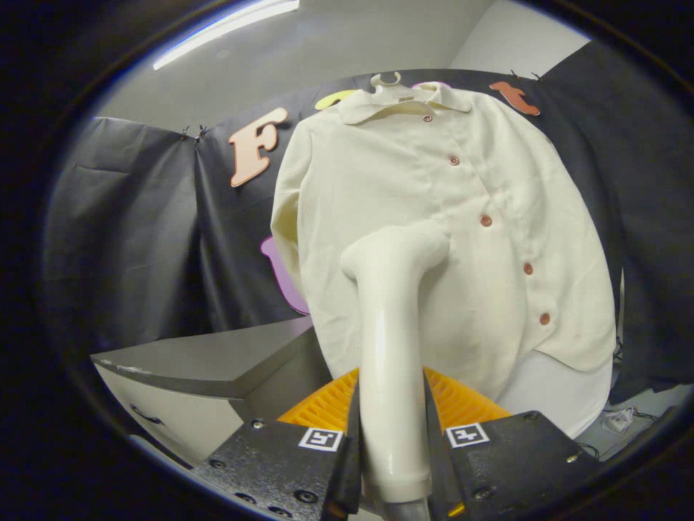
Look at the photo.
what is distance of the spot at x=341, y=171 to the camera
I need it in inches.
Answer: 11 in
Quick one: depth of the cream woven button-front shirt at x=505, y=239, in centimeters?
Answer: 23 cm
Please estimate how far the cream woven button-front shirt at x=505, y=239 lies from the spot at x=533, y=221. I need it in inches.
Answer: 2 in
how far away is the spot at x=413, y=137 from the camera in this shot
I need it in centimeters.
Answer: 28 cm
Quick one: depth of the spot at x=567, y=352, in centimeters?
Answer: 18 cm
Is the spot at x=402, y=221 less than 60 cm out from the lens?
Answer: Yep
